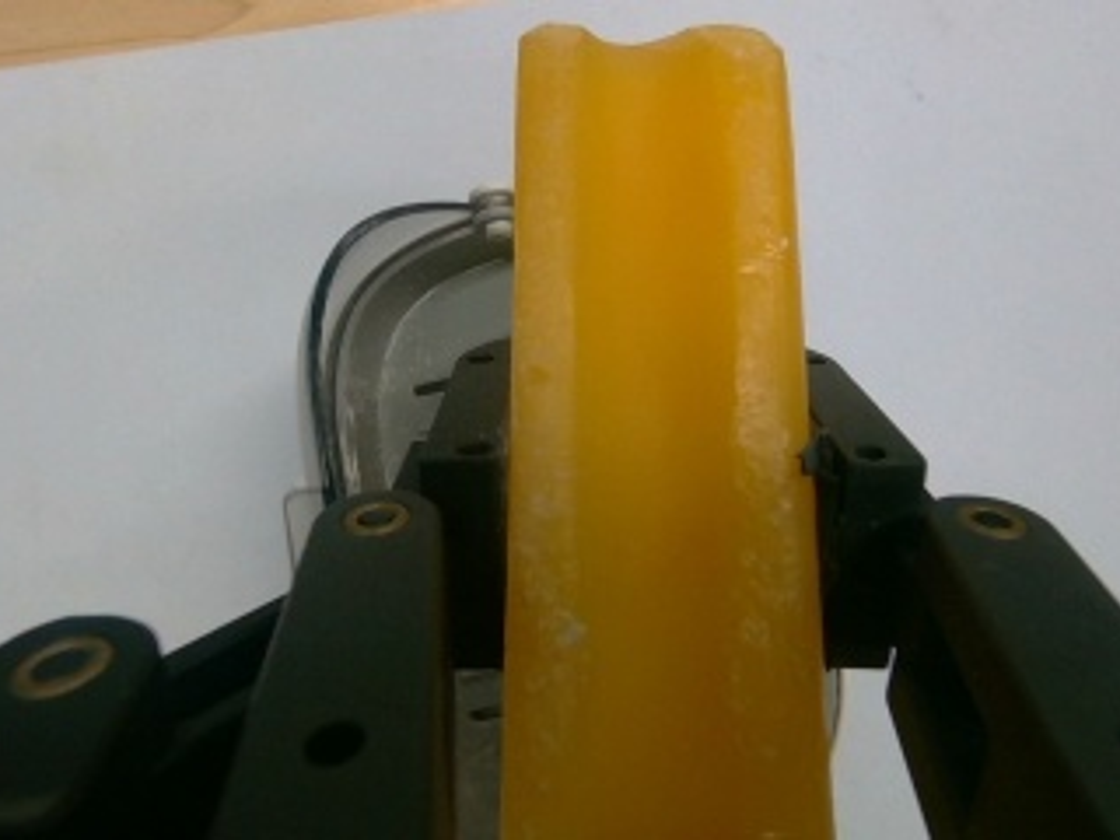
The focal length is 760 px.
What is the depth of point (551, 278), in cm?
8.6
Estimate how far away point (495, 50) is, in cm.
20.5
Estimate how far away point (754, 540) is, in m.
0.08
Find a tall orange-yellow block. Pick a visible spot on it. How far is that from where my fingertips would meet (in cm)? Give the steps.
Where the fingertips would meet: at (625, 387), depth ≈ 10.8 cm
Tall orange-yellow block: at (666, 743), depth ≈ 7.5 cm
Ahead = object depth − fingertip depth = 7.5 − 10.8 = -3.3 cm
Right of the fingertips ≈ 0.3 cm
Down from the fingertips ≈ 3.7 cm
Distance = √(ahead² + right² + down²) = √((-3.3)² + 0.3² + 3.7²) = 5.0 cm
